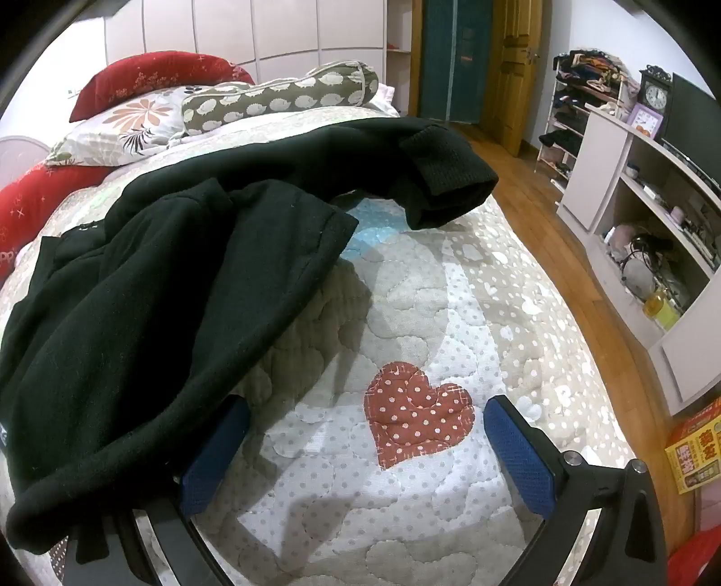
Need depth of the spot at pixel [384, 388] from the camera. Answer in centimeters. 10.7 cm
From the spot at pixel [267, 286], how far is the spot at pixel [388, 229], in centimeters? 9.2 cm
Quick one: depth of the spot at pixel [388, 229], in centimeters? 16.2 cm
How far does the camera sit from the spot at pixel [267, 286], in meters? 0.098 m
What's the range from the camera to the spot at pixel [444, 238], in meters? 0.160 m
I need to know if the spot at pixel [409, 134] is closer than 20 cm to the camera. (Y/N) Y
